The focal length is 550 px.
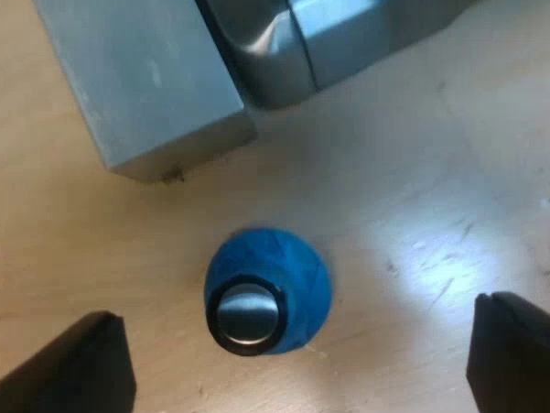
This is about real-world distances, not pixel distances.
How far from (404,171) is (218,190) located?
76 millimetres

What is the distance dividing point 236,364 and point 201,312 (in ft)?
0.08

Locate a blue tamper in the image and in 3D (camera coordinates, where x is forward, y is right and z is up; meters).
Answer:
[267,292], at (0.150, -0.002, -0.023)

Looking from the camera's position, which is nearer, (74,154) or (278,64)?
(278,64)

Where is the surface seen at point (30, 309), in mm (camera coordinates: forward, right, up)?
(231, -101, -42)

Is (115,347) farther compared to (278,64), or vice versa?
(278,64)

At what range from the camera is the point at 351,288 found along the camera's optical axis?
0.22 meters

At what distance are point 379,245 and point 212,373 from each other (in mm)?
85

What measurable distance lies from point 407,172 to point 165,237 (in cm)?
10.2

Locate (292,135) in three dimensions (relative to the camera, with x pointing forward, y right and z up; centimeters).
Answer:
(22.8, 0.7, 2.9)

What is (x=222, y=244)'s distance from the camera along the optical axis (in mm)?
226

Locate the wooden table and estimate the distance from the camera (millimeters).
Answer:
(418, 186), 223 millimeters

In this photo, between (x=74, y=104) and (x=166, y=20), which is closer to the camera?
(x=166, y=20)

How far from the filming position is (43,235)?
0.763 feet

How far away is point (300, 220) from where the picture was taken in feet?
0.74

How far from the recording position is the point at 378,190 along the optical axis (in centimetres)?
22.4

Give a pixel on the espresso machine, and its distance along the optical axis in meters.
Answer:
(153,77), 0.180 meters

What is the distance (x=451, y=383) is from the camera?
0.22 m

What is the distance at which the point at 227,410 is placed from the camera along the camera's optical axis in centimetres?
22.3

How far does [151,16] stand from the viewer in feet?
0.59
